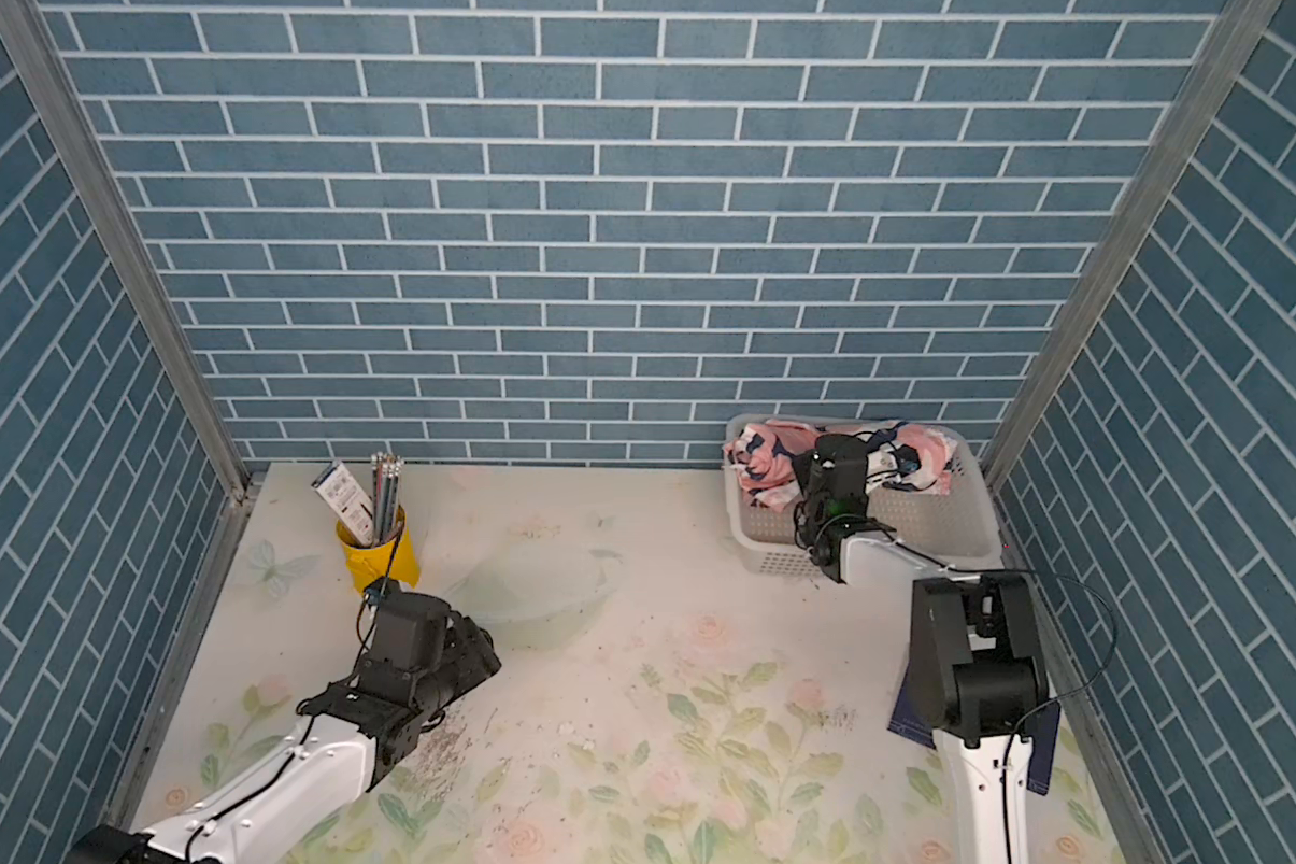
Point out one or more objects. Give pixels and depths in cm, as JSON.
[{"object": "pens in cup", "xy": [385, 471], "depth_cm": 99.9}]
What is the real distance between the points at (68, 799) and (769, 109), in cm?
106.6
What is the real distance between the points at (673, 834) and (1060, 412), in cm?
79.2
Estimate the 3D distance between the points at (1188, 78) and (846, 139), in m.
0.348
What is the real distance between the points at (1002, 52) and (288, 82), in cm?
73.9
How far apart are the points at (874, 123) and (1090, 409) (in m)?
0.481
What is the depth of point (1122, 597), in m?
0.979
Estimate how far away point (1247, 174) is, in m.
0.797
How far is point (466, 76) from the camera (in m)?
0.826
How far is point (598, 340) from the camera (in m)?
1.076
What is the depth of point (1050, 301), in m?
1.039
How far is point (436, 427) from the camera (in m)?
1.196
